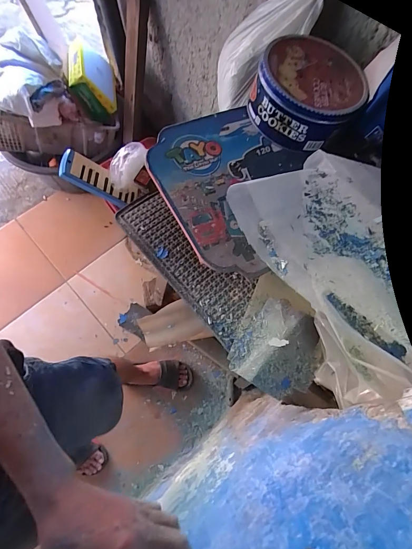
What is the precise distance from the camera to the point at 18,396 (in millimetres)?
296

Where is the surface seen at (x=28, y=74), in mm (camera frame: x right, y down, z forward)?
(-574, -647, 1027)

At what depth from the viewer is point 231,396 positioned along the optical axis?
118.2 centimetres

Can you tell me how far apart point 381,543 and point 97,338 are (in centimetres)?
119.5

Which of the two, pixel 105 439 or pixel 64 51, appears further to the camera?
pixel 64 51

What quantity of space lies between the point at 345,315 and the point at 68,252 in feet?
4.235

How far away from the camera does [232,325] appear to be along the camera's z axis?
55.0 cm

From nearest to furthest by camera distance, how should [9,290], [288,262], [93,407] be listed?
[288,262]
[93,407]
[9,290]

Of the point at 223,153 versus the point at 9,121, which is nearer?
the point at 223,153

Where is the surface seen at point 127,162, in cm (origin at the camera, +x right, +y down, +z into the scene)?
(-25.6, -36.4, 103.3)

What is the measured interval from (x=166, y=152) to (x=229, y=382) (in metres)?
0.912

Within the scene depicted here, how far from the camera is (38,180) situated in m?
1.493

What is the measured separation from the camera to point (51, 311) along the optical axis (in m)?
1.292

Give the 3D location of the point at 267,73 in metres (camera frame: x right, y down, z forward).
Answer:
(0.107, -0.351, 0.555)

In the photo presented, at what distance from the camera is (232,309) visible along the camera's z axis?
1.833 feet

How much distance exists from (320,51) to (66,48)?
1361mm

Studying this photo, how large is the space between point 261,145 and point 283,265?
327 millimetres

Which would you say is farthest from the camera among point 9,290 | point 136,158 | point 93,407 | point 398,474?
point 9,290

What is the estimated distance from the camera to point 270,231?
1.198 feet

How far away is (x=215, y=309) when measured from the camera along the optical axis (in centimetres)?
55.9

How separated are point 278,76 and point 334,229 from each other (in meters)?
0.326

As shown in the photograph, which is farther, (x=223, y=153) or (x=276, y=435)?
(x=223, y=153)

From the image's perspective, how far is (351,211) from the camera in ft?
1.258
